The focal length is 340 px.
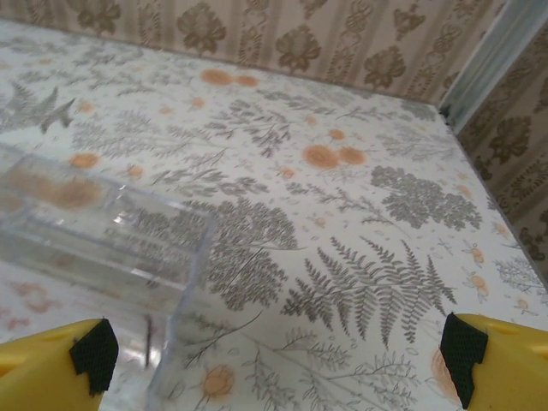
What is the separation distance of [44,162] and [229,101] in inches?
8.16

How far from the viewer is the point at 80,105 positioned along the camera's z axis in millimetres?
343

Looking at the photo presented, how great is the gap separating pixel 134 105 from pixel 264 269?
23.6 centimetres

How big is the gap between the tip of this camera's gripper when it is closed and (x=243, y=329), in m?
0.149

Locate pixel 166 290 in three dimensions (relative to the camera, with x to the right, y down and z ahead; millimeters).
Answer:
(-78, 61, 237)

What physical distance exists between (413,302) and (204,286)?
171 mm

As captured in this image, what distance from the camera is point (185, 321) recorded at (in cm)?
22.6

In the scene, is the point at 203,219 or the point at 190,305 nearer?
the point at 190,305

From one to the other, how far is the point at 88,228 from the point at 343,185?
24.0 cm

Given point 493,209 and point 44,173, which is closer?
point 44,173

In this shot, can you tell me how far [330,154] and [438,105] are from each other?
31.0 centimetres

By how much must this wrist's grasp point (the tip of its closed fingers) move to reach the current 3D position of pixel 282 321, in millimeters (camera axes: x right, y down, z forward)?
(3, 48, 148)

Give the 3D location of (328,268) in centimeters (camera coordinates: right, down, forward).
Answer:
(4.3, 5.3, 28.0)

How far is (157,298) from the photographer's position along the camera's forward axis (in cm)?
23.2

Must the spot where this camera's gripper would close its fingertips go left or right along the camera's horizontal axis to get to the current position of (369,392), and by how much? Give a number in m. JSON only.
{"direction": "right", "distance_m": 0.061}

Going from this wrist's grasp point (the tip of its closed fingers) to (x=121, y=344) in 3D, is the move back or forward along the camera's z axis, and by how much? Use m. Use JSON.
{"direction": "forward", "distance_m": 0.114}

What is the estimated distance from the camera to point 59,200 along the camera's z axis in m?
0.264

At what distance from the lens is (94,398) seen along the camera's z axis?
0.273 feet

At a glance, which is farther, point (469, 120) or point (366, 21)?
point (469, 120)

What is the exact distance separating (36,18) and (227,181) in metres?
0.384

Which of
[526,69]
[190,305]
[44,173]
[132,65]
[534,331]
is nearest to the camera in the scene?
[534,331]

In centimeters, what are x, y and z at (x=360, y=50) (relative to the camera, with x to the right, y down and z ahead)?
(12.7, -23.2, 50.1)

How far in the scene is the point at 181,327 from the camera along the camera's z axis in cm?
22.3

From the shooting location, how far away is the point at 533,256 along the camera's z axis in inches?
16.17

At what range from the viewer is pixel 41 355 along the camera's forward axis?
0.069 meters

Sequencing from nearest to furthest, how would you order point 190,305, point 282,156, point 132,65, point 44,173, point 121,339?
1. point 121,339
2. point 190,305
3. point 44,173
4. point 282,156
5. point 132,65

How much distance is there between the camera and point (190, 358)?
21.2 cm
